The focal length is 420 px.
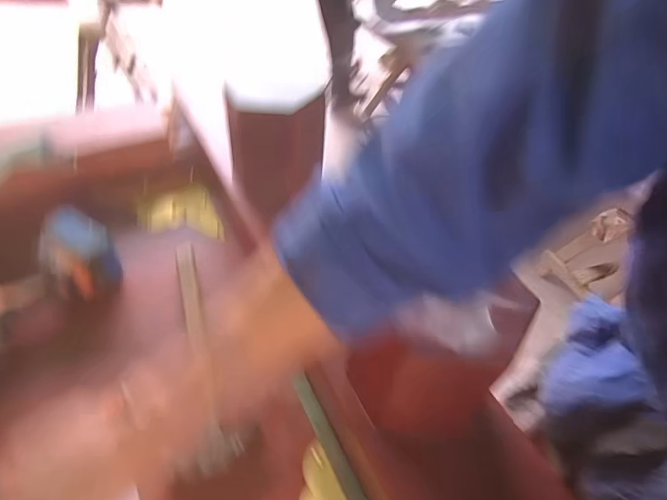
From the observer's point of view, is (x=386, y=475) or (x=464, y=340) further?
(x=386, y=475)

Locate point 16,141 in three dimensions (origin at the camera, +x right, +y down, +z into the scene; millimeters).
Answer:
(-560, -192, 707)

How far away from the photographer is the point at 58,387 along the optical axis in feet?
1.66

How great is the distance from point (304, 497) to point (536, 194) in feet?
1.34

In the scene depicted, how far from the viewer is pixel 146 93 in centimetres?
248.4

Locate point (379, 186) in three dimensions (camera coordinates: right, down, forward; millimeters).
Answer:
(25, -35, 237)

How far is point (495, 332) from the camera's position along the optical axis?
0.34m

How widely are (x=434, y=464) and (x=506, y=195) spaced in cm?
34.8

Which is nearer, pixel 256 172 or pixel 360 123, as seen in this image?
pixel 256 172

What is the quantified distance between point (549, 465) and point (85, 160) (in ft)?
2.60

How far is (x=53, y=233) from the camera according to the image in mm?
560

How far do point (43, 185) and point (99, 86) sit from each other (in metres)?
1.58

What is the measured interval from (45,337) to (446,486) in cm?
51.1

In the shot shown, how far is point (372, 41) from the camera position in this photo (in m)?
2.57

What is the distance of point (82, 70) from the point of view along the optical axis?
183.7cm

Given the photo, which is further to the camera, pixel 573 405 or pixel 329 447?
pixel 329 447

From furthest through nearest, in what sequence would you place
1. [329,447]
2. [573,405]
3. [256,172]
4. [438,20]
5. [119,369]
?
1. [438,20]
2. [256,172]
3. [119,369]
4. [329,447]
5. [573,405]

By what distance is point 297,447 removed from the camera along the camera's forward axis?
48.5 centimetres

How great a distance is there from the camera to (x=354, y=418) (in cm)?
47.6

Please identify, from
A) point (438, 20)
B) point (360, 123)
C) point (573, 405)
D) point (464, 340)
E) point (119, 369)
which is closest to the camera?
point (464, 340)

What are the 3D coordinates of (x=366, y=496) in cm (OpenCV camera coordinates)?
(3.5, 26.9, 46.7)

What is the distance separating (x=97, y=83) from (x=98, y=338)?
1.85m

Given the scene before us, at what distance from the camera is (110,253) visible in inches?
23.50
